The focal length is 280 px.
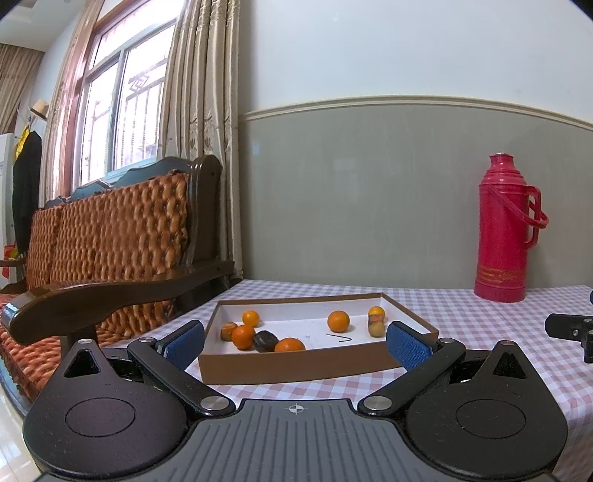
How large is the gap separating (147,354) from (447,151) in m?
0.831

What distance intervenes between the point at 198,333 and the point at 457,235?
30.27 inches

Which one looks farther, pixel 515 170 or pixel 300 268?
pixel 300 268

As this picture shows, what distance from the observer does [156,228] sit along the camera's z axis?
770mm

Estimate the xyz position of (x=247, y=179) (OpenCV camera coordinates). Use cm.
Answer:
(-16.2, -20.4, 89.5)

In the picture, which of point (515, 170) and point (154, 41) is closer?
point (515, 170)

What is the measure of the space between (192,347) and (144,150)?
1.510 m

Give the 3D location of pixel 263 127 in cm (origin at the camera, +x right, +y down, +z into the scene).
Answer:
(-10.9, -37.5, 86.3)

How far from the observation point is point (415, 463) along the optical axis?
3.7 centimetres

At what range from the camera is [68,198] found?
3.640ft

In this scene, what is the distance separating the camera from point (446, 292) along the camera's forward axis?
2.154 ft

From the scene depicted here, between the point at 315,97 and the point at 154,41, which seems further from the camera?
the point at 154,41

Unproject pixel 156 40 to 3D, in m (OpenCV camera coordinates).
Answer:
(-0.827, -1.213, 1.173)

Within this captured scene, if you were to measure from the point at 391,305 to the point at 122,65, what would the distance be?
6.231 feet

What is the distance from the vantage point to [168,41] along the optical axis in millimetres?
1149

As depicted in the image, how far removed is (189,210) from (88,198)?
64.6 cm

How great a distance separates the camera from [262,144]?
34.17 inches

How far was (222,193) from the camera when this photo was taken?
2.837 feet

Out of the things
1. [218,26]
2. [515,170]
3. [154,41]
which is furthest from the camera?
[154,41]

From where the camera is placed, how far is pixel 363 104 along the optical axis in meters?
0.751

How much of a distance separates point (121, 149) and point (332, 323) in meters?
1.527

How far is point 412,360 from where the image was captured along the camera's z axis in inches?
4.08

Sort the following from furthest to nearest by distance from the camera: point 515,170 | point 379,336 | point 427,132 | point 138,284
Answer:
point 427,132 > point 515,170 > point 138,284 > point 379,336
